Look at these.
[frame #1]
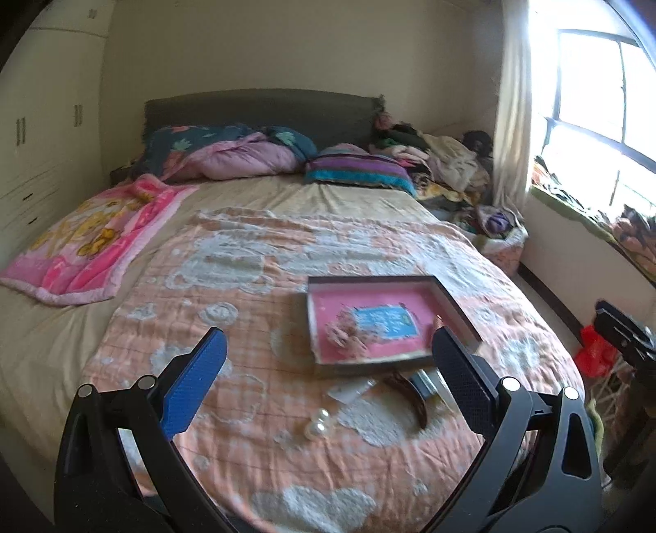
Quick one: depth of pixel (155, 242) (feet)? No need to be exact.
2ft.

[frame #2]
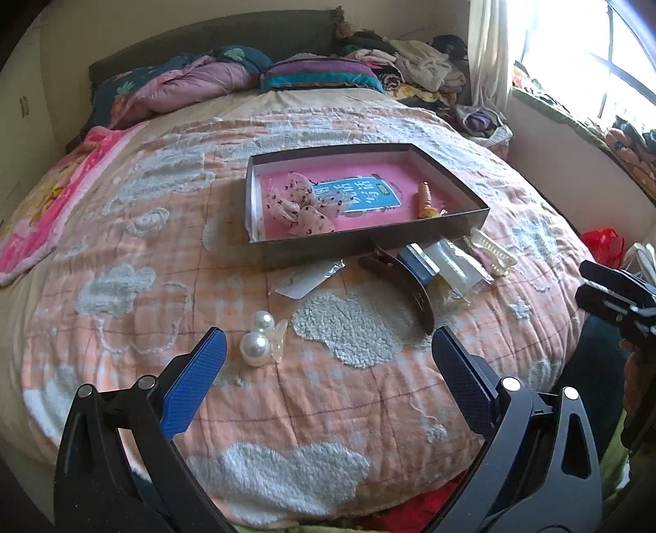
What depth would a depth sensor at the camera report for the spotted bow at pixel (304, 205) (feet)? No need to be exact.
The depth is 1ft.

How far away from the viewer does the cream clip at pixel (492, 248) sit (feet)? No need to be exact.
Depth: 1ft.

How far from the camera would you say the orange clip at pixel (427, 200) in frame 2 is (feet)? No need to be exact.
1ft.

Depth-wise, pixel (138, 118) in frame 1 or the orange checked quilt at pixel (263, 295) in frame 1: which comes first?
The orange checked quilt at pixel (263, 295) in frame 1 is the nearer one.

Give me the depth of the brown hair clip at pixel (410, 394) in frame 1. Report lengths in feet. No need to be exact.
About 1ft from the camera.

